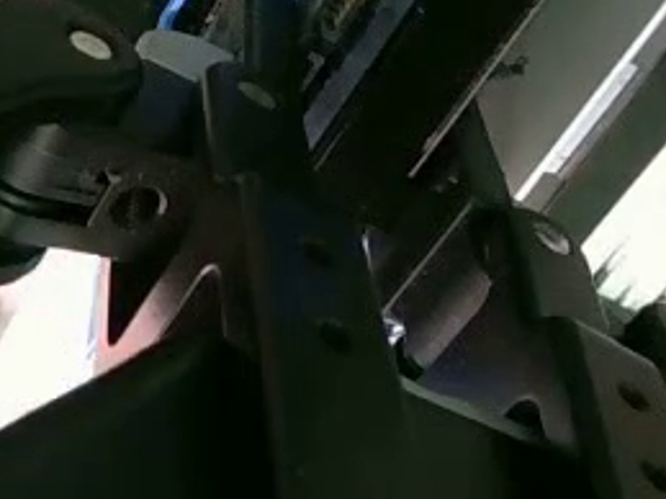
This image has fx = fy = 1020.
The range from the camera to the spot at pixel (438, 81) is 0.132 meters.
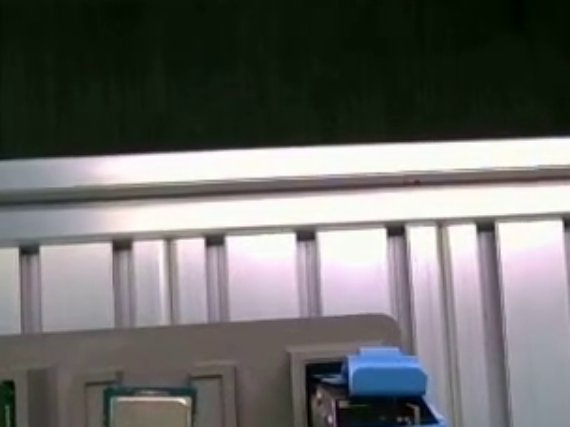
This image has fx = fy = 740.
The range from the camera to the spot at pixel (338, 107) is 1.138 meters.
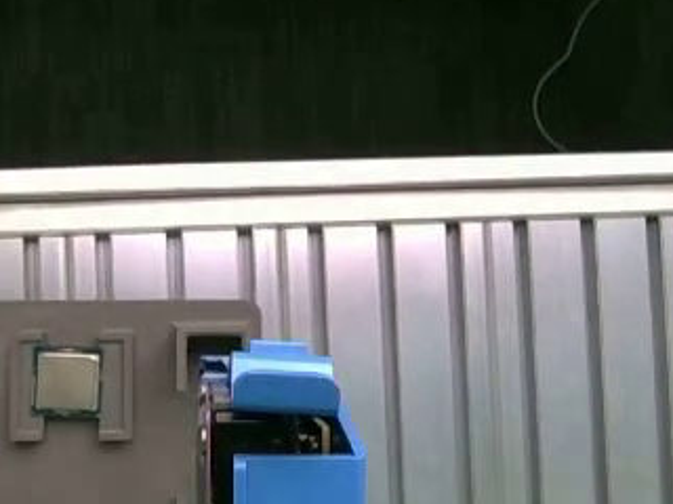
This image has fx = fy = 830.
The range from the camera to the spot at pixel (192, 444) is 0.442 meters.
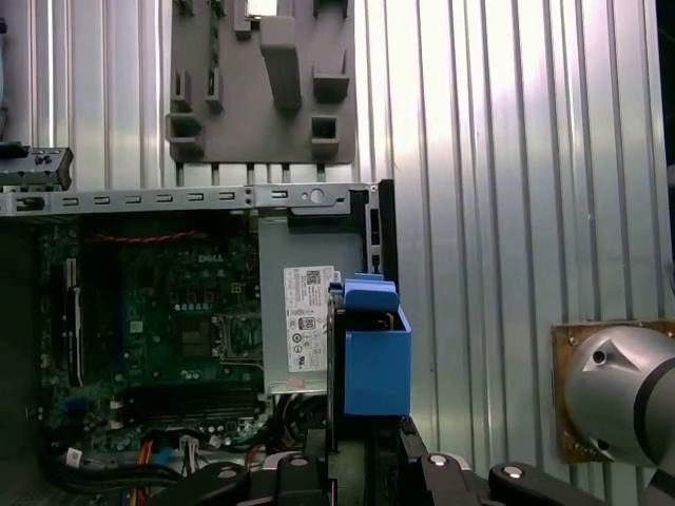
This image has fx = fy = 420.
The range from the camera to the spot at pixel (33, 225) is 0.434 meters.
